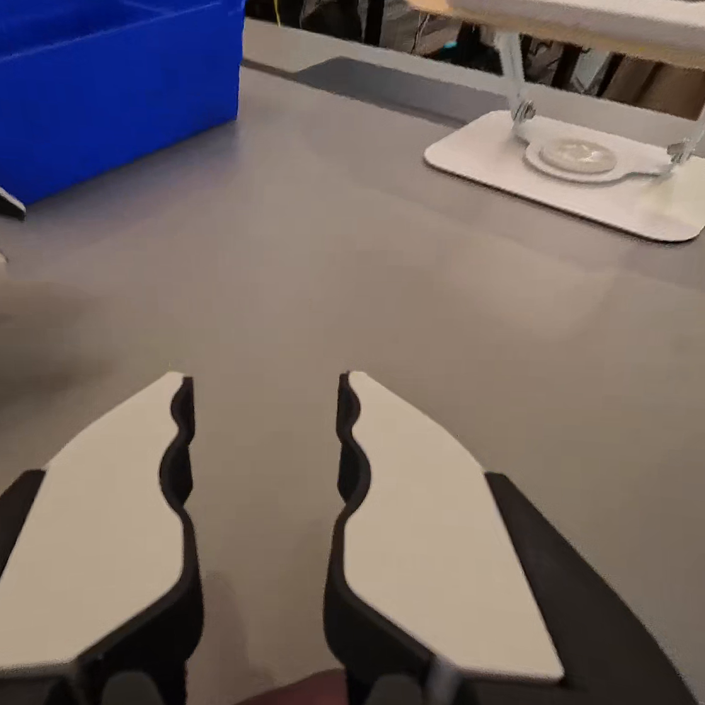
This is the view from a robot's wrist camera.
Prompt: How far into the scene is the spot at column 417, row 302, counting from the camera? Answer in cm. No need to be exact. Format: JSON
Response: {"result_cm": 35}

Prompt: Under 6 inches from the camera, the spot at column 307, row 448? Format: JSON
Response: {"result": false}

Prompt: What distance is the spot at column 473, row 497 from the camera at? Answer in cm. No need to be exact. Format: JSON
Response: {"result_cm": 9}

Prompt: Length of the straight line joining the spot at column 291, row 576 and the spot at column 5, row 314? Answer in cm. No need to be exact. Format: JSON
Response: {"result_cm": 25}

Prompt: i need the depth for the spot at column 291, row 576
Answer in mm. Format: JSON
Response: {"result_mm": 198}

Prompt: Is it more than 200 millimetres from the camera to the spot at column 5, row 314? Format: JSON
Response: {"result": true}

